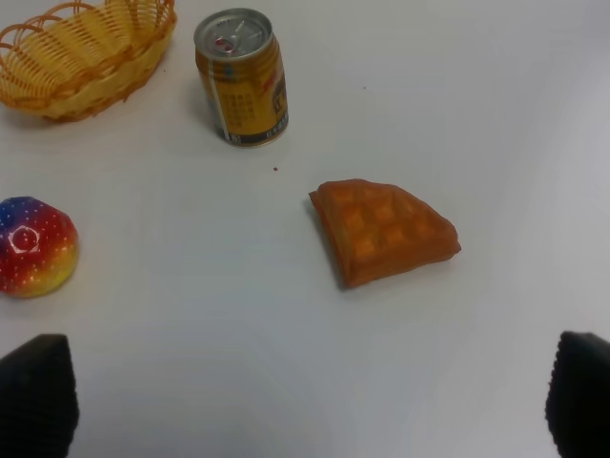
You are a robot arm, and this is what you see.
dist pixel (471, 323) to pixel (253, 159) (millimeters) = 226
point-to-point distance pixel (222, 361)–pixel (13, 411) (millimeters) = 299
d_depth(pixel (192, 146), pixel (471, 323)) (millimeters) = 121
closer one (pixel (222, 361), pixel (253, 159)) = pixel (222, 361)
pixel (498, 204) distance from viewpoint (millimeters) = 454
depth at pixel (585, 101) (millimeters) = 517
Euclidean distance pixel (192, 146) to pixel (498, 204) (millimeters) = 262
